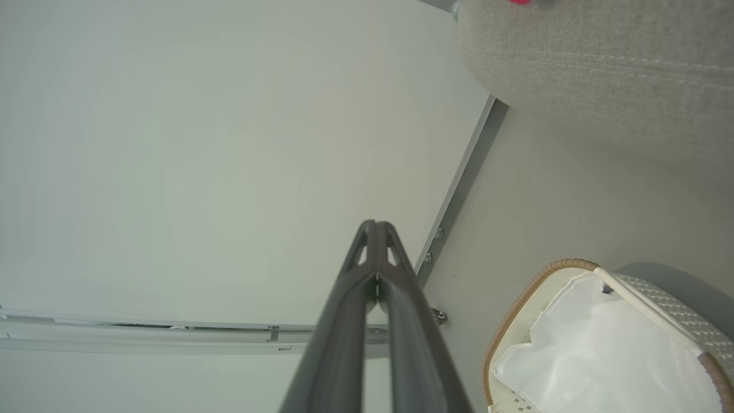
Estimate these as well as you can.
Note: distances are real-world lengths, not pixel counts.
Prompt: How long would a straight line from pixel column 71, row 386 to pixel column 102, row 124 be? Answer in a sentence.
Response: The Euclidean distance from pixel column 71, row 386 to pixel column 102, row 124 measures 64.7 cm.

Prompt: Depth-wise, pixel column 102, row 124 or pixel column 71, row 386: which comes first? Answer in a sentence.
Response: When pixel column 102, row 124 and pixel column 71, row 386 are compared by distance to the camera, the closer is pixel column 102, row 124.

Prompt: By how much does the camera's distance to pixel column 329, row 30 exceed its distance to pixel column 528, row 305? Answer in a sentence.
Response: The distance from the camera to pixel column 329, row 30 exceeds that to pixel column 528, row 305 by 14.0 cm.

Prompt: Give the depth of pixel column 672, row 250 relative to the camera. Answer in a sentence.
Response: In camera coordinates, pixel column 672, row 250 has a depth of 36.4 cm.

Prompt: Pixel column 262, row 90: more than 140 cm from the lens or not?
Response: No.

